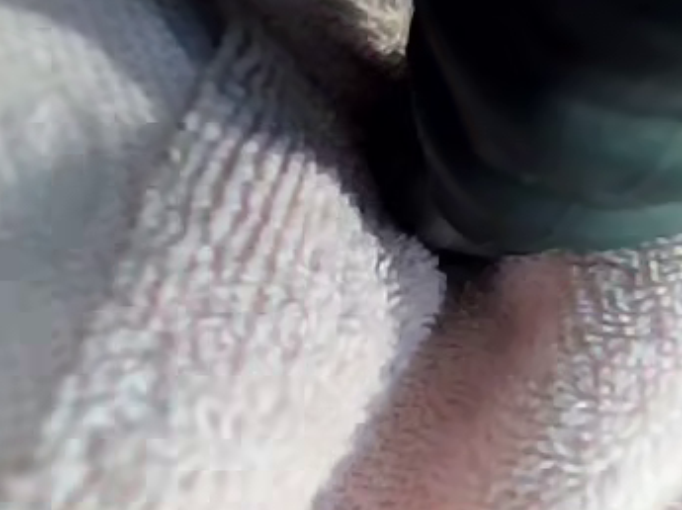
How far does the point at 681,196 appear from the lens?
75 millimetres

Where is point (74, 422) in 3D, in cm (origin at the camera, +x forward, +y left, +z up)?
(8.2, 3.3, -2.1)

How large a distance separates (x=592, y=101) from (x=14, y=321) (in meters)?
0.081

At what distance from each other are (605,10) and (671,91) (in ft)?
0.043

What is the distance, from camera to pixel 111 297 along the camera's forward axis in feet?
0.287

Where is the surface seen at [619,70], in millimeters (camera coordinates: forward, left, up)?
(59, -30, 20)

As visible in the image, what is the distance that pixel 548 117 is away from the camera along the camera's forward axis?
6.5cm

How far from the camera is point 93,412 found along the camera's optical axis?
0.271 ft

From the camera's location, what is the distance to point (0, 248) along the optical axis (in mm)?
96

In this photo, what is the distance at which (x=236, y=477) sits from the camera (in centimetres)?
8.4

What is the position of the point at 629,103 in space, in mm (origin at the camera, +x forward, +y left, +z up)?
(63, -33, 17)

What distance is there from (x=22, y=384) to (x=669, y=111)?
0.289ft

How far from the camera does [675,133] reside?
6.7 cm

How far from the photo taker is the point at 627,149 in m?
0.068

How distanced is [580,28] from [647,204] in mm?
30

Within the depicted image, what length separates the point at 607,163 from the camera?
2.76 inches
